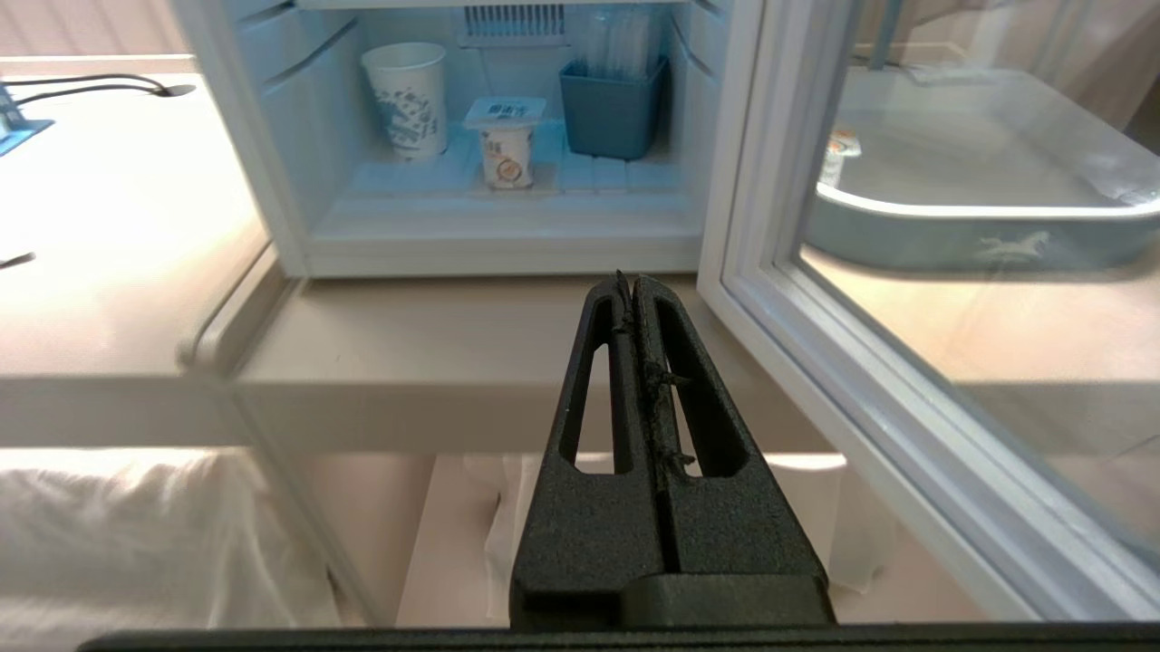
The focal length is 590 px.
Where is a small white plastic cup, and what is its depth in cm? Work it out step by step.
Position in the image: (404, 64)
Edges: (403, 43), (406, 156)
Apparent size = √((406 - 403)² + (156 - 43)²) = 113 px
Physical size ≈ 10.0 cm
Depth = focal length · physical size / apparent size = 590 · 10.0 / 113 = 52.2 cm
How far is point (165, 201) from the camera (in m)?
0.625
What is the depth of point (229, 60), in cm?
38.3
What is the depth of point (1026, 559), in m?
0.255
